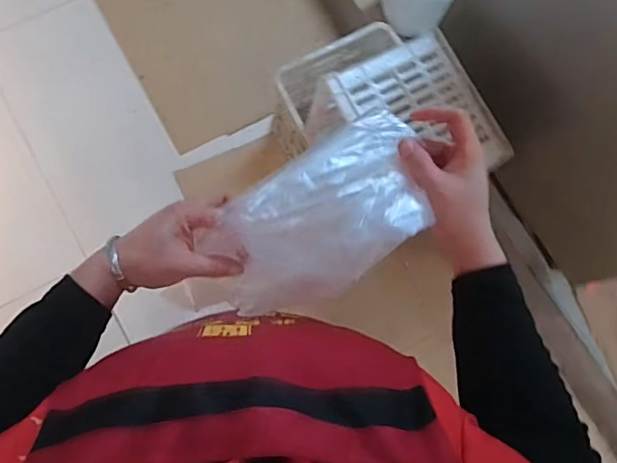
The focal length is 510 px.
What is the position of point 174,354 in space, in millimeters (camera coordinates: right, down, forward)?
(-98, 90, 374)

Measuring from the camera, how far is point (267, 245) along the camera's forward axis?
1.504 ft

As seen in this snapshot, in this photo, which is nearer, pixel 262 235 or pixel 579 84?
pixel 262 235

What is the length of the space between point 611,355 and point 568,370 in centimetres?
12.2

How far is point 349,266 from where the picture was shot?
0.46 m

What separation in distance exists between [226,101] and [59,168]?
547 millimetres

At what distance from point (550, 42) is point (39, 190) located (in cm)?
140.1

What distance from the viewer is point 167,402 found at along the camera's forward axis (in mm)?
315

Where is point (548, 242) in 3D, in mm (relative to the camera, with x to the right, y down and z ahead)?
(638, 29, 1385)

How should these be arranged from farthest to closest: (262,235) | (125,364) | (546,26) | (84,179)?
1. (84,179)
2. (546,26)
3. (262,235)
4. (125,364)

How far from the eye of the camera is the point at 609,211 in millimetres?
1185

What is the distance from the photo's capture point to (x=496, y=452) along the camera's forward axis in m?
0.31

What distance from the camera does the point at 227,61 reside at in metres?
1.66

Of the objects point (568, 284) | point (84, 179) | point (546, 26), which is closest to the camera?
point (546, 26)

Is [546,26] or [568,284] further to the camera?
[568,284]

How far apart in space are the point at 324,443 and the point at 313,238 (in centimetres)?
20.0

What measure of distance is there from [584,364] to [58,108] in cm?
166.4

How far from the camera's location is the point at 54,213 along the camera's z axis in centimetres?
151.6

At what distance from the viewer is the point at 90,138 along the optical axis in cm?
153.7

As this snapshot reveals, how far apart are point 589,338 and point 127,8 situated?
1.68 meters

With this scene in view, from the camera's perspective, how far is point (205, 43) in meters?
1.66

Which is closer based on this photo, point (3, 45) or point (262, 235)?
point (262, 235)

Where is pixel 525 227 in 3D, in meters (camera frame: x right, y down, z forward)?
(0.587, -0.010, 1.408)
